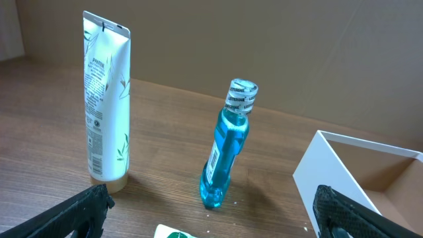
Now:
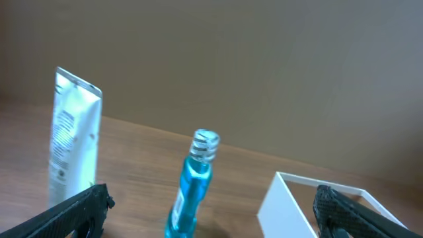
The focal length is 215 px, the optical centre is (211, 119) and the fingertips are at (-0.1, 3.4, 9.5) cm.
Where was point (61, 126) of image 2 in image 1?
[92, 75]
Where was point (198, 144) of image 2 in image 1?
[235, 94]
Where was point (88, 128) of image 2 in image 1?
[119, 74]
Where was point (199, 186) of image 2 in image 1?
[235, 140]
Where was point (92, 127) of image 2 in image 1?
[123, 73]
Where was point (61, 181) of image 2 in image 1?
[97, 131]
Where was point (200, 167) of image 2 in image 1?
[237, 119]
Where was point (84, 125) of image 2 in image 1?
[115, 71]
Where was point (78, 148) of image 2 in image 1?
[110, 97]
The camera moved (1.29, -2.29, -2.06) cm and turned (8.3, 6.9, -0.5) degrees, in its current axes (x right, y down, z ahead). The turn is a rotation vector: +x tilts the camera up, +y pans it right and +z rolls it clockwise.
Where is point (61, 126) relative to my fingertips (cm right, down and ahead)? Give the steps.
Same point in image 1: (92, 75)
Lens distortion: small
With the camera's turn undone = (92, 75) rotated by (-8.3, -6.9, 0.5) degrees = (59, 103)
Shift in y = 103 − 126 = -23 px
Pixels from centre = 103 − 119 = -16 px
Depth = (focal length × move down − pixels from centre × move ahead) / shift = (215 × (-2.29) − (-16) × (-2.06)) / (-23) = (-492.35 − 32.96) / (-23) = -525.31 / (-23) = 22.8 cm
Right of the camera ≈ -16.1 cm
Down from the camera ≈ 0.7 cm
Offset = (right, down, depth) − fingertips = (-16.1, 0.7, 22.8) − (-0.1, 3.4, 9.5) = (-16.0, -2.7, 13.3) cm
Between the fingers? no
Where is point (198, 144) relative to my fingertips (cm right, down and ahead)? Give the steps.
Same point in image 1: (235, 94)
Lens distortion: small
With the camera's turn undone = (235, 94) rotated by (-8.3, -6.9, 0.5) degrees = (209, 125)
Shift in y = 125 − 144 = -19 px
Pixels from centre = 125 − 119 = 6 px
Depth = (focal length × move down − pixels from centre × move ahead) / shift = (215 × (-2.29) − 6 × (-2.06)) / (-19) = (-492.35 − (-12.36)) / (-19) = -479.99 / (-19) = 25.3 cm
Right of the camera = (x − centre x) × depth / focal length = (198 − 211) × 25.3 / 215 = -1.5 cm
Down from the camera = (y − centre y) × depth / focal length = (144 − 119) × 25.3 / 215 = 2.9 cm
Offset = (right, down, depth) − fingertips = (-1.5, 2.9, 25.3) − (-0.1, 3.4, 9.5) = (-1.4, -0.5, 15.8) cm
Between the fingers? no
